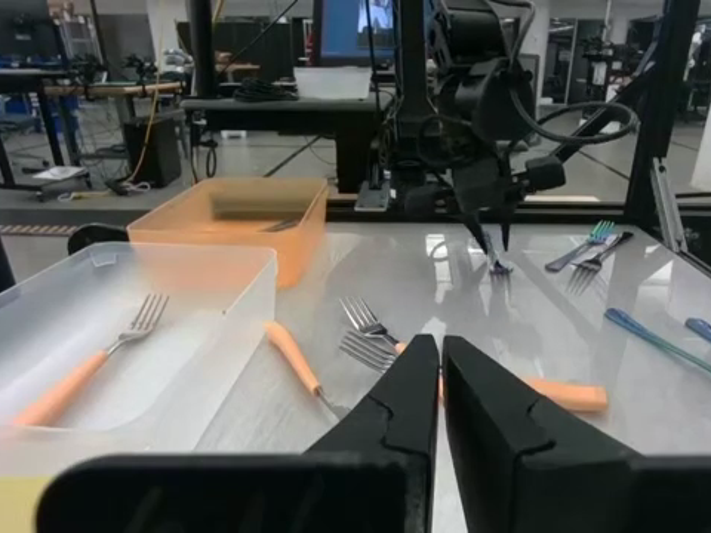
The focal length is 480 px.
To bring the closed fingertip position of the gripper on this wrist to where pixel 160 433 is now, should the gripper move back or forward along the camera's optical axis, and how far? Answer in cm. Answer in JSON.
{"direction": "forward", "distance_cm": 17.7}

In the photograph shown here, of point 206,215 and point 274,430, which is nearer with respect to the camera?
point 274,430

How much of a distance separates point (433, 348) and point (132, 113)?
4692 millimetres

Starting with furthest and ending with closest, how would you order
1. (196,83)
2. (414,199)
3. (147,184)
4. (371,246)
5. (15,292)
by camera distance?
1. (147,184)
2. (196,83)
3. (371,246)
4. (414,199)
5. (15,292)

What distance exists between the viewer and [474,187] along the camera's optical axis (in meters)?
0.503

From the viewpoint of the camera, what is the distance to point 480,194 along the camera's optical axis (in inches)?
19.97

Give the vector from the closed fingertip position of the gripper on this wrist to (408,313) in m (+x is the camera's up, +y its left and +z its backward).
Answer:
(-0.028, -0.036, -0.388)

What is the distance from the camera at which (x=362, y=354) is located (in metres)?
0.427

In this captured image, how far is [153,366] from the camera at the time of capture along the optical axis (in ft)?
1.368

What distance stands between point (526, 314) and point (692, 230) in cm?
48.8

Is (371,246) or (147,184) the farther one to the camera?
(147,184)

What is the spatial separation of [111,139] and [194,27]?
13.510ft

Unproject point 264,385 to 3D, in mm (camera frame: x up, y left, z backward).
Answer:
(-95, 72, -390)

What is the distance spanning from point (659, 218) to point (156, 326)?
0.677m

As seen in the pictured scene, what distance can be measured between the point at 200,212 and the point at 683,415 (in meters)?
0.648

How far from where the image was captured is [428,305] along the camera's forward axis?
1.668 ft

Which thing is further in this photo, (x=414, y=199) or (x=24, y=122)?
(x=24, y=122)

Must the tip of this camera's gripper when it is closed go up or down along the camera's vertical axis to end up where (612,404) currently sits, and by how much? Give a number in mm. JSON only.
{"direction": "down", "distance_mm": 87}

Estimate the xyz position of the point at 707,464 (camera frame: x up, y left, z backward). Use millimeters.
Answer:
(-14, -26, -33)

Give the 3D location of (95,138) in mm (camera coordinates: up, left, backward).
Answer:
(1189, 2400, -4661)

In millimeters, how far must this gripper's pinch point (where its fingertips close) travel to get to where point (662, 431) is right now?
312

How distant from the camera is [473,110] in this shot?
44.6 cm

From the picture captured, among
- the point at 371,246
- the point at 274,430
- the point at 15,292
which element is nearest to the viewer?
the point at 274,430

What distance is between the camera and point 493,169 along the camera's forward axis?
49.4cm

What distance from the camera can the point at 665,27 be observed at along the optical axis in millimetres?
639

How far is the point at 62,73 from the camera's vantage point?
148.43 inches

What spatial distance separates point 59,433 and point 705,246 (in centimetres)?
91.8
